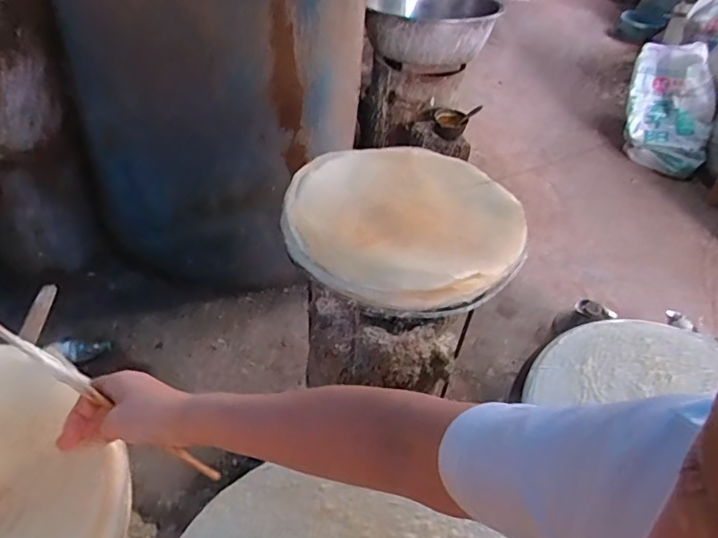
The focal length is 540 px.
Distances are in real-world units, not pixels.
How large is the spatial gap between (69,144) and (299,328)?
89.4 cm

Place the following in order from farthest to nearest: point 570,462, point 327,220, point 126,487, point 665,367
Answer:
1. point 327,220
2. point 665,367
3. point 126,487
4. point 570,462

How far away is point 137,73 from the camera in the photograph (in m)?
1.383

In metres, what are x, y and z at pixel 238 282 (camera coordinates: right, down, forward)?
(-0.411, 0.046, 1.827)

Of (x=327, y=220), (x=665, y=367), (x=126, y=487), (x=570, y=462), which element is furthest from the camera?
(x=327, y=220)

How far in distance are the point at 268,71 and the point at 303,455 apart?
1.193 m

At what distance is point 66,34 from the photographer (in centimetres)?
143.2

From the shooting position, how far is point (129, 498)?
52.9cm

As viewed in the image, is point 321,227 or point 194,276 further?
point 194,276

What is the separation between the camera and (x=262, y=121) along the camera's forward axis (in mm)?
1497

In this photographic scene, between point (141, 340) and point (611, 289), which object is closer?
point (141, 340)

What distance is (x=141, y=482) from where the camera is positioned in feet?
2.100

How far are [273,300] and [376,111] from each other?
34.96 inches

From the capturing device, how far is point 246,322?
176.8cm

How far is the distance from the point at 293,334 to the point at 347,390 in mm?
1314

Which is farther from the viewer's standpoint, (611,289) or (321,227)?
(611,289)

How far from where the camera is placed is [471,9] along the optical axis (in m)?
2.192

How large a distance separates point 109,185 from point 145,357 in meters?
0.540

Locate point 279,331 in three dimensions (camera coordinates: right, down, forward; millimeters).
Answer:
(-260, 203, 1744)

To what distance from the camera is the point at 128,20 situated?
1307mm

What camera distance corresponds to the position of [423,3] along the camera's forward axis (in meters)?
2.262

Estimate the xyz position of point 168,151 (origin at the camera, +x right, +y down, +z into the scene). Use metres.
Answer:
(-0.540, -0.331, 1.519)

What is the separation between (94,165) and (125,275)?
35.7 cm
